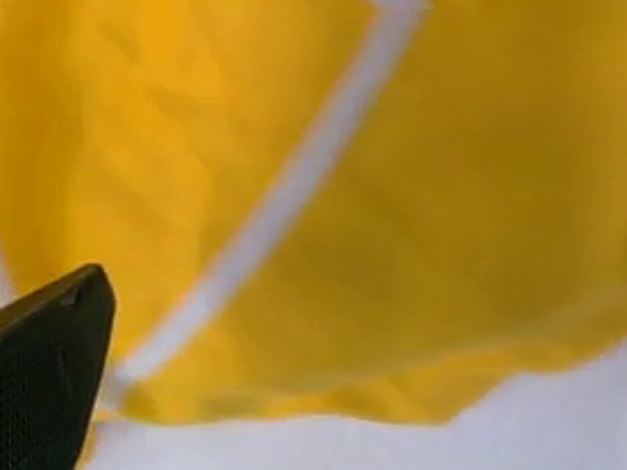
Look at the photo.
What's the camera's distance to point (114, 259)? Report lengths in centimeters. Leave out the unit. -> 24.4
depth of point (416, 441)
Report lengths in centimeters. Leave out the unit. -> 26.2
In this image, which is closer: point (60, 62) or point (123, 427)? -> point (60, 62)
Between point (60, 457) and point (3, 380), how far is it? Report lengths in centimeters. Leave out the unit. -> 2.4
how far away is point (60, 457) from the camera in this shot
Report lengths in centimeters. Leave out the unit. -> 13.5
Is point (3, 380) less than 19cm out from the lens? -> Yes
